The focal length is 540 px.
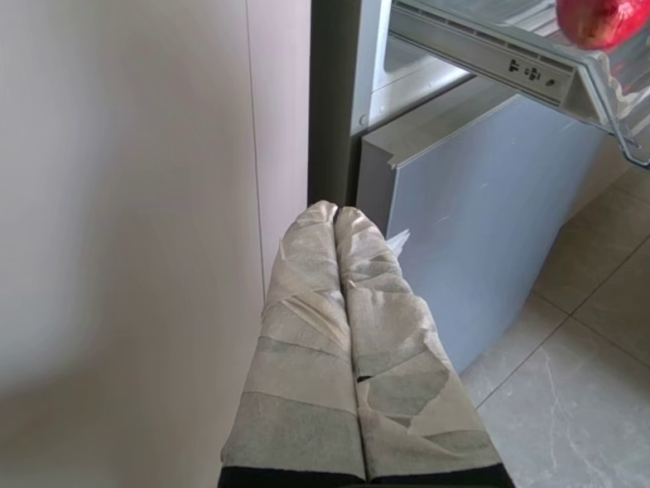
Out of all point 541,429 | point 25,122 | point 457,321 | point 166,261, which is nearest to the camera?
point 25,122

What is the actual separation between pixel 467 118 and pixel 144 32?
1.201 ft

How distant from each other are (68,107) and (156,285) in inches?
7.96

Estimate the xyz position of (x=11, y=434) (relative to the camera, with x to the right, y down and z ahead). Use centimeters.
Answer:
(-28.6, 17.4, 47.0)

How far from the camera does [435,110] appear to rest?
603mm

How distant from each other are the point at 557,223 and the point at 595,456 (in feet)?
1.702

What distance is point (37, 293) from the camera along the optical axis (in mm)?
407

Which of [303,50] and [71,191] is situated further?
[303,50]

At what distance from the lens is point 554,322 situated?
1.436 meters

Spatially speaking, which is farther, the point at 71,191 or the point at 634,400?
the point at 634,400

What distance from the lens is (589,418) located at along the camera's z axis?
1.260 m

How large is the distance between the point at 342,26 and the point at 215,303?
0.308m

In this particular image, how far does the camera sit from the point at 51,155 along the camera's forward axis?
353mm

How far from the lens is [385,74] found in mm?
552

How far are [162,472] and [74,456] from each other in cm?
18.8

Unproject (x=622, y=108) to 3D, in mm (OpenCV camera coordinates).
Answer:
(240, -109, 458)

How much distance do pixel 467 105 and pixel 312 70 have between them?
19.0cm

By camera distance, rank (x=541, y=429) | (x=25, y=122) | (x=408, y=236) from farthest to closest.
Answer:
(x=541, y=429) → (x=408, y=236) → (x=25, y=122)

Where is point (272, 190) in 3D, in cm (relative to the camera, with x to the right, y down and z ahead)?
(-5.4, -5.5, 54.7)

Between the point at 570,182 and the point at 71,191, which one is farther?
the point at 570,182

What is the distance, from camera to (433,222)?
663mm

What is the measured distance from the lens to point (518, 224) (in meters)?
0.927

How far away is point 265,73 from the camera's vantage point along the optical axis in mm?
452
